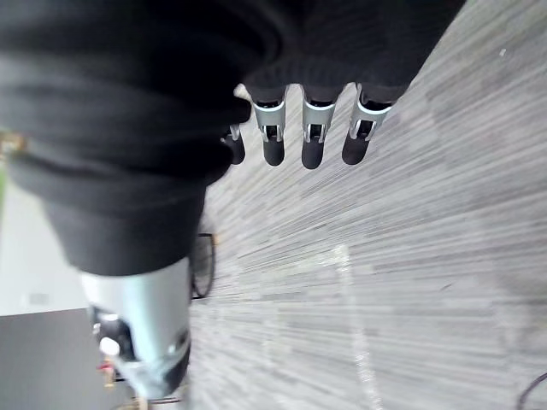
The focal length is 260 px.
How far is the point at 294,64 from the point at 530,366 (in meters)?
0.749

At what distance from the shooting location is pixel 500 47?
530 millimetres

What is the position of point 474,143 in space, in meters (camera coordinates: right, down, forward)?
(0.466, -0.161, 0.575)

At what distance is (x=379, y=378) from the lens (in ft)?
2.534

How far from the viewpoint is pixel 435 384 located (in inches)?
25.35

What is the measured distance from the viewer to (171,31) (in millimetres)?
79

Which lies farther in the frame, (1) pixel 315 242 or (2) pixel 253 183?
(2) pixel 253 183

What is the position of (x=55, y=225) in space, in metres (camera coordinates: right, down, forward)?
(-0.104, 0.005, 0.126)

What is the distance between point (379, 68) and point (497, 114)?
0.660 m

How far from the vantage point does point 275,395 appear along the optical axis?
4.026 feet

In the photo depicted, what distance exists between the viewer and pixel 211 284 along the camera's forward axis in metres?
1.876

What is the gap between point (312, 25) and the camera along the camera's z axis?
0.228 feet

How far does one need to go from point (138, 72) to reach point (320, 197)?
0.912 metres

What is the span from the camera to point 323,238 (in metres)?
0.956

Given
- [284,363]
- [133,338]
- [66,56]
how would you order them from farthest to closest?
[284,363] > [133,338] > [66,56]

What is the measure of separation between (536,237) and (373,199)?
362mm

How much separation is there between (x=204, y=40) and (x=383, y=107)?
0.268ft

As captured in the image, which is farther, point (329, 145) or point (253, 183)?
point (253, 183)

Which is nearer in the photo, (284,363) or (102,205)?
(102,205)

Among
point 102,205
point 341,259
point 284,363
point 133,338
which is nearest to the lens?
point 102,205

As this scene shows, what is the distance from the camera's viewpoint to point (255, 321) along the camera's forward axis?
4.496 feet

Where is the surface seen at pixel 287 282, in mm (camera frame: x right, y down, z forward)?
(93, 297, 1138)

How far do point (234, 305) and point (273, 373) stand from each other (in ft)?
1.504
